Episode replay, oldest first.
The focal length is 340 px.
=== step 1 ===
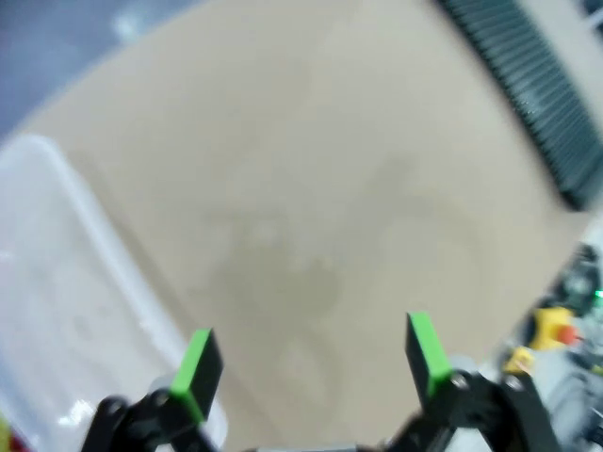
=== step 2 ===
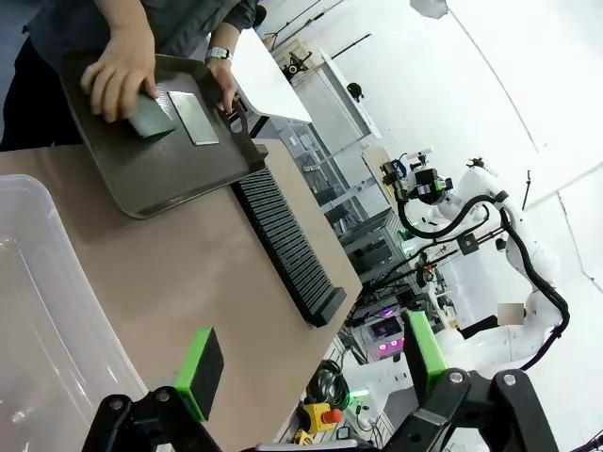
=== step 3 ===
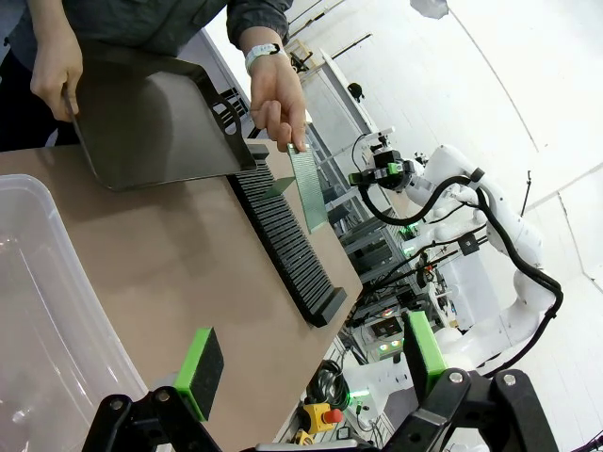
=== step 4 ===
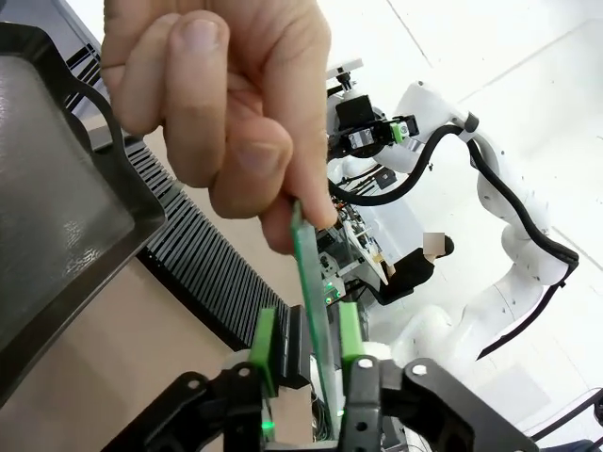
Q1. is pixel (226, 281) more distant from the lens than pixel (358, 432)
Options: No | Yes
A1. Yes

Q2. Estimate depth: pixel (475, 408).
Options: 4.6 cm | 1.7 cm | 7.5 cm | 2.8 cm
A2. 7.5 cm

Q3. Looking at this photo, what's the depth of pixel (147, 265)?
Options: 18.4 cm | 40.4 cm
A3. 40.4 cm

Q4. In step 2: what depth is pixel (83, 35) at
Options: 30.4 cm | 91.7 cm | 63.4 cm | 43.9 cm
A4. 43.9 cm

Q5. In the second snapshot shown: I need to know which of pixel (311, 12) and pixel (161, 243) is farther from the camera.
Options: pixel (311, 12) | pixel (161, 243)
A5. pixel (311, 12)

